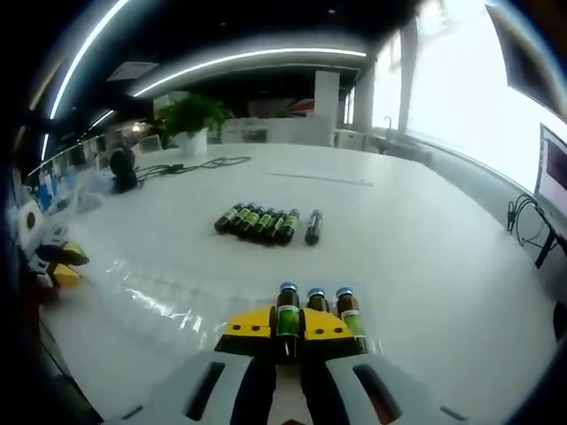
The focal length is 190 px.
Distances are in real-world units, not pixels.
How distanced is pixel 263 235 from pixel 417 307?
0.207 metres

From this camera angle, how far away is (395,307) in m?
0.147

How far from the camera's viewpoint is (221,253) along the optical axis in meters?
0.215

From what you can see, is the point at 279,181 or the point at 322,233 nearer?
the point at 322,233

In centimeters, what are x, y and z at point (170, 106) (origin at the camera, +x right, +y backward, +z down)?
(-54.9, -60.0, -49.6)

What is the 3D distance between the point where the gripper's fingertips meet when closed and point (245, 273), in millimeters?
87

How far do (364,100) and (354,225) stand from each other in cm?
464.1

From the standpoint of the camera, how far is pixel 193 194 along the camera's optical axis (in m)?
0.373

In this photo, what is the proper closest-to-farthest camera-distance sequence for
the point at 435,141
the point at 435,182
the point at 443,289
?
the point at 443,289, the point at 435,182, the point at 435,141

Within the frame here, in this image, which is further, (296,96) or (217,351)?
(296,96)

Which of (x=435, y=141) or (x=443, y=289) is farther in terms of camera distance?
(x=435, y=141)

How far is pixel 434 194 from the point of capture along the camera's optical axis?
1.398 ft

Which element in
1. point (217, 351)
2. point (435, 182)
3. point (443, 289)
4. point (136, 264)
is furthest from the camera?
point (435, 182)

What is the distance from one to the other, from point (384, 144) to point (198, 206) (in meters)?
1.798

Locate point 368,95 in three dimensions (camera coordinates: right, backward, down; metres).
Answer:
(1.707, -3.263, -2.707)

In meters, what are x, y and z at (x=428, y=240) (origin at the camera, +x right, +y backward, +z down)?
(0.218, -0.241, 0.038)

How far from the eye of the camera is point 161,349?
3.85 inches

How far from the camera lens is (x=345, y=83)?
4031 mm

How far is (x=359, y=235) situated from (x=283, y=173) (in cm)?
30.5

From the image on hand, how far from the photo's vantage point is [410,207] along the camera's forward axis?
34.2 cm

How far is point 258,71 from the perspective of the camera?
143.61 inches

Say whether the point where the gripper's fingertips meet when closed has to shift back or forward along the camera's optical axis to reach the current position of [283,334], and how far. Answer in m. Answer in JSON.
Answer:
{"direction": "back", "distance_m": 0.039}

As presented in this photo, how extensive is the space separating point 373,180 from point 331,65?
474.0 centimetres

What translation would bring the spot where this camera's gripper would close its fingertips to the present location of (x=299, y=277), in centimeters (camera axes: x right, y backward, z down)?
(-0.4, -6.0, 0.8)

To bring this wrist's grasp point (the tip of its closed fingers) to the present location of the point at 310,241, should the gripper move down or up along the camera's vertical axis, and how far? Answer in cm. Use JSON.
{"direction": "up", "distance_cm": 2.4}

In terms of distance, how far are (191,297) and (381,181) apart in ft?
1.668

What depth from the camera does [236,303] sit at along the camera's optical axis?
0.155 metres
